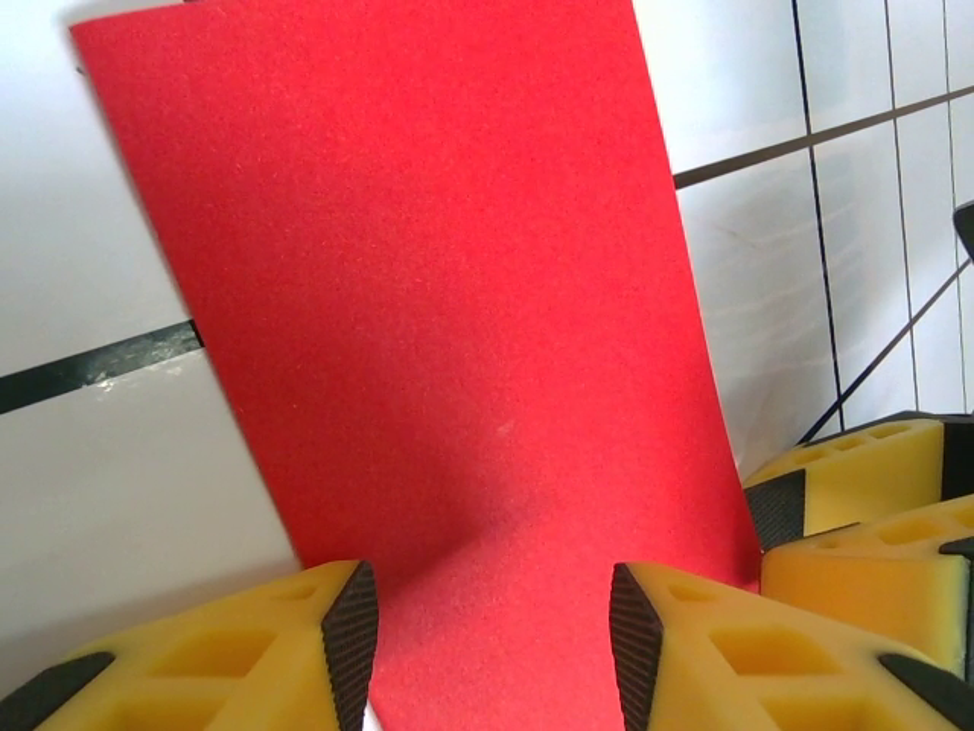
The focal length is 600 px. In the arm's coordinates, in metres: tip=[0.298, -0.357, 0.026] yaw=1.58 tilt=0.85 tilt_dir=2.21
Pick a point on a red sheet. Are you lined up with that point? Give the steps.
Red sheet: at (411, 201)
Going straight down, the gripper lands at: (427, 562)
Error right in the picture ≈ -0.003 m
Error up in the picture ≈ 0.062 m
Picture right, in the arm's axes = (cos(yaw), sin(yaw)) = (cos(1.58), sin(1.58)) = (-0.009, 1.000)
Picture up, in the arm's axes = (-sin(yaw), cos(yaw)) = (-1.000, -0.009)
Move = error right * picture right + error up * picture up = -0.003 * (-0.009, 1.000) + 0.062 * (-1.000, -0.009) = (-0.062, -0.004) m
New position = tip + move = (0.298, -0.357) + (-0.062, -0.004) = (0.236, -0.361) m
Length of the move = sqrt((-0.062)^2 + (-0.004)^2) = 0.062 m
Lined up (within 0.02 m)? 0.062 >= 0.02, so no
